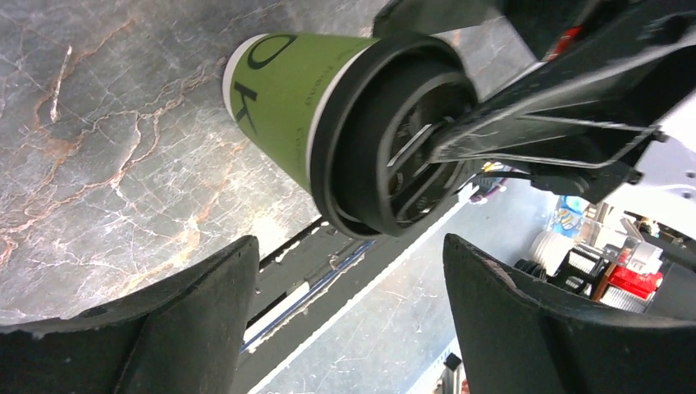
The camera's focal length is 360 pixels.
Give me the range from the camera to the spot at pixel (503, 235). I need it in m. 0.623 m from the camera.
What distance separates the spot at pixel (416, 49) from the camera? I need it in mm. Its depth is about 130 mm.
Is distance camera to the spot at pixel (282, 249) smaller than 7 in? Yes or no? no
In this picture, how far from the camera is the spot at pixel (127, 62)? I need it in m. The spot at pixel (127, 62) sits about 0.166 m away.
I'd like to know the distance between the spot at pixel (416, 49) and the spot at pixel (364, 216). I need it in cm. Straight line: 6.5 cm.
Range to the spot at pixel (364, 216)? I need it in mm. The camera is 137 mm from the spot at pixel (364, 216).
